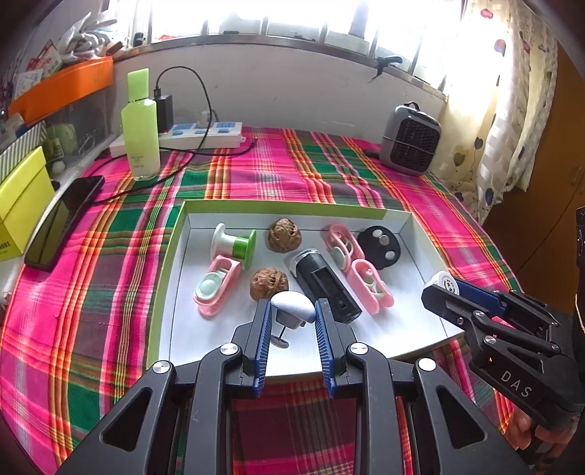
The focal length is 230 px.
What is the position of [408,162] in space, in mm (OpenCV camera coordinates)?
(229, -168, 378)

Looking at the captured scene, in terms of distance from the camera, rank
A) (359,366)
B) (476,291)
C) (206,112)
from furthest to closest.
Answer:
(206,112) > (476,291) > (359,366)

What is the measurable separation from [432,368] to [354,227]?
0.606 ft

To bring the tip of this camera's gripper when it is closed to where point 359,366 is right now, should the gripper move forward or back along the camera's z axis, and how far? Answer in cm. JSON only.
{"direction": "back", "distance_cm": 5.9}

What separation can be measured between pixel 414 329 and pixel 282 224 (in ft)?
0.498

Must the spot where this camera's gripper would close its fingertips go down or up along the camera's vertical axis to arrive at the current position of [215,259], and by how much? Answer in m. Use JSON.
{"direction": "up", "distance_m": 0.026}

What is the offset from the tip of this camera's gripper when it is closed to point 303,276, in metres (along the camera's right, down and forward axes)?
(0.009, -0.013, 0.044)

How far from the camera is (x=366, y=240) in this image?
8.47 inches

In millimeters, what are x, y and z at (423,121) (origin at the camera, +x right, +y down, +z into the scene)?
(243, -235, 318)

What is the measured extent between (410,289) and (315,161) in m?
0.254

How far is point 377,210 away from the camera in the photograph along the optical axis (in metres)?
0.223

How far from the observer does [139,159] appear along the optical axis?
23.1cm

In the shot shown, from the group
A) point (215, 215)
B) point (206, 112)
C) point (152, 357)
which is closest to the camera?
point (152, 357)

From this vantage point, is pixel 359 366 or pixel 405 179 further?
pixel 405 179

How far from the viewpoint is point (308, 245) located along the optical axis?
0.218 m

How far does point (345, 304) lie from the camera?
0.514 ft

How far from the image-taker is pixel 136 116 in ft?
0.626

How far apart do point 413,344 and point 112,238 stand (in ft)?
1.015

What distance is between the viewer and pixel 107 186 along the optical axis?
236mm

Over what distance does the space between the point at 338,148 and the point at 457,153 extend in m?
0.447

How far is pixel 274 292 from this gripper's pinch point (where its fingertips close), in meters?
0.027

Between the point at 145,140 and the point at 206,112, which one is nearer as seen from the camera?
the point at 145,140

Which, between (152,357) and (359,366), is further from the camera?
(152,357)

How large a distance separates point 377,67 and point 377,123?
17.1 cm

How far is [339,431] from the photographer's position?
0.368 ft

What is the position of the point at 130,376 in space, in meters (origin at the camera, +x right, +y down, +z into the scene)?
(-0.114, 0.090, 0.109)

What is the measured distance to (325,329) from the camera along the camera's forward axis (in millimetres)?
94
